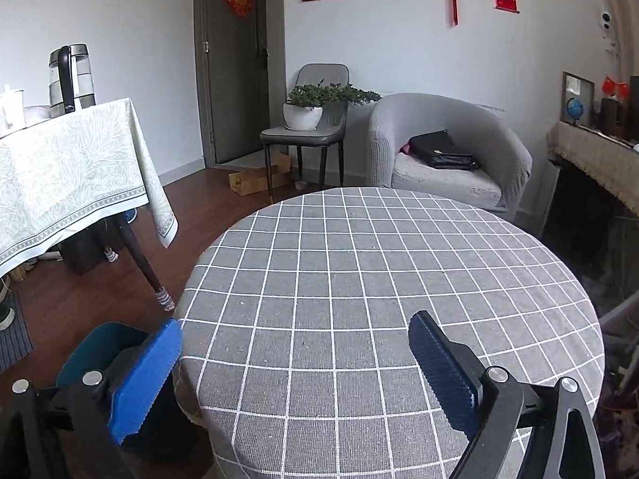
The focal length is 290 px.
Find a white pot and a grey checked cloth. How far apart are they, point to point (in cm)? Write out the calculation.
White pot: pixel (298, 118), depth ~ 150.6 cm
Grey checked cloth: pixel (319, 410), depth ~ 16.7 cm
Gap in the image plane ~ 73.5 cm
Depth gap = 150.6 - 16.7 = 133.9 cm
Straight-line distance = sqrt(gap in the image plane**2 + depth gap**2) = sqrt(73.5**2 + 133.9**2) = 152.7 cm
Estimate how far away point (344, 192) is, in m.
0.492
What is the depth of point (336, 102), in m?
1.564
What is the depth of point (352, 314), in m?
0.248
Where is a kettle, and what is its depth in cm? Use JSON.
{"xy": [71, 86], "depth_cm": 52.6}
